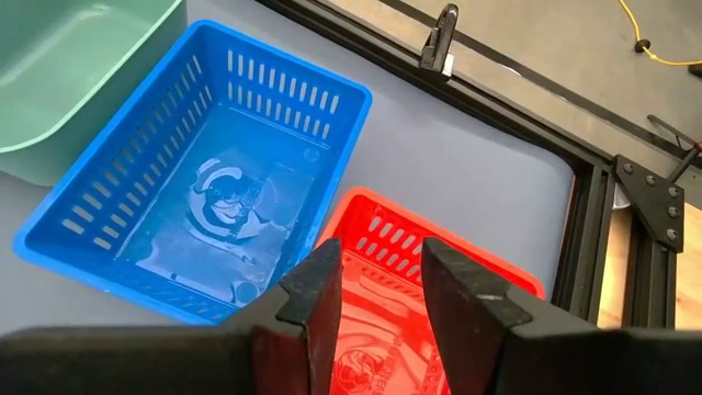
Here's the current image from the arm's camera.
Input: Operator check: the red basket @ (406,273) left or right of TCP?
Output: Right
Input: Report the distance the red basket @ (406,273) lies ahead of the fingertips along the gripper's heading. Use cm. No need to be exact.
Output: 9 centimetres
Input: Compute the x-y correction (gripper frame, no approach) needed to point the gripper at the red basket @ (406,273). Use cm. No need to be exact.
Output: Right by 2 centimetres and down by 7 centimetres
